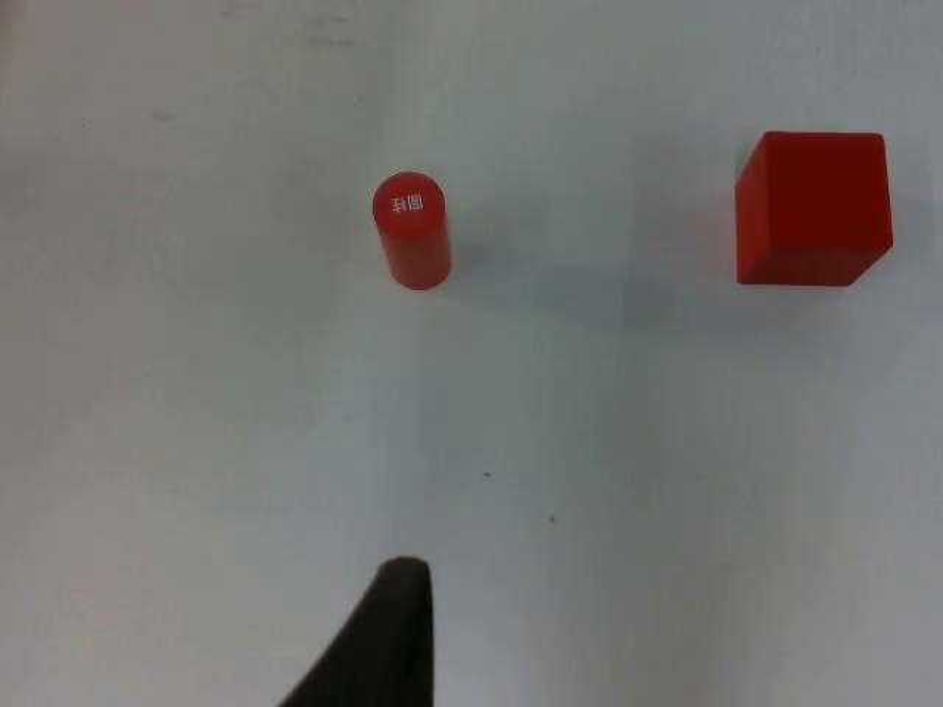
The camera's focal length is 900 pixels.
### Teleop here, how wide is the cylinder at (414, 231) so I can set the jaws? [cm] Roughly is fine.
The width of the cylinder at (414, 231) is 3 centimeters.

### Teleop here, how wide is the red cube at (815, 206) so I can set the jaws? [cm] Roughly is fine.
The width of the red cube at (815, 206) is 7 centimeters.

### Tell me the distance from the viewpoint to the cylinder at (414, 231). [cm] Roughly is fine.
The cylinder at (414, 231) appears at a camera distance of 35 centimeters.

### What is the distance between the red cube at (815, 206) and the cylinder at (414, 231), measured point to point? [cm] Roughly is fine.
Taking depth into account, the red cube at (815, 206) and the cylinder at (414, 231) are 16 centimeters apart.

